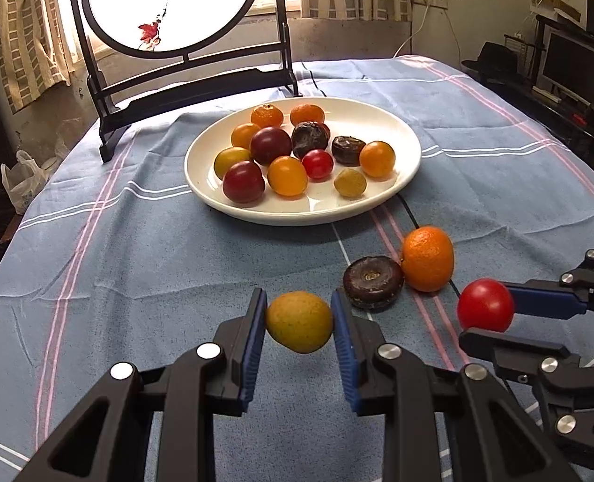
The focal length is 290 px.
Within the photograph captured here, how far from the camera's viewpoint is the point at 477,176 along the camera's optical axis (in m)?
0.285

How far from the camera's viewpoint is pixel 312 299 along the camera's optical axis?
110mm

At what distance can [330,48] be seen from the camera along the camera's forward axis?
3.266 feet

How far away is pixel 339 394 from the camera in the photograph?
0.152 m

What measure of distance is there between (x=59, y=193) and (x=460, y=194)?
0.533 metres

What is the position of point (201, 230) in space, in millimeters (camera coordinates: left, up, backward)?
(89, 10, -257)

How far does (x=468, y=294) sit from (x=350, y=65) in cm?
66.4

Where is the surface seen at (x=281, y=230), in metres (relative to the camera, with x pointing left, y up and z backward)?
(0.014, 0.009, -0.251)

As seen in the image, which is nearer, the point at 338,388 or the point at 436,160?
the point at 338,388

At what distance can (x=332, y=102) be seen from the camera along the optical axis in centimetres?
37.0

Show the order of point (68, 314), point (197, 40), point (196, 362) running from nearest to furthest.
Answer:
1. point (196, 362)
2. point (68, 314)
3. point (197, 40)

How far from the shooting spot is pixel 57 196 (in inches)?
12.47

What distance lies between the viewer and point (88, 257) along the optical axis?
242 millimetres

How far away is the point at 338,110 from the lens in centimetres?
36.6

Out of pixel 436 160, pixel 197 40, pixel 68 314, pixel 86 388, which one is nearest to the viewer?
pixel 86 388

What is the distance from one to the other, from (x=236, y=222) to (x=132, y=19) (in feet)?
1.280

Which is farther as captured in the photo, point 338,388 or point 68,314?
point 68,314

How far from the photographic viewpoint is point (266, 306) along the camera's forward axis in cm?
11.5

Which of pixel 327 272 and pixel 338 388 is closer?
pixel 338 388

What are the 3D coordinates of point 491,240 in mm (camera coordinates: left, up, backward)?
(-176, -2, -218)

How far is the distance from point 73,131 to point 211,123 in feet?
3.364

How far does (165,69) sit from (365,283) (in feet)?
1.500

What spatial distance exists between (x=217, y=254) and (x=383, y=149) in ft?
0.596
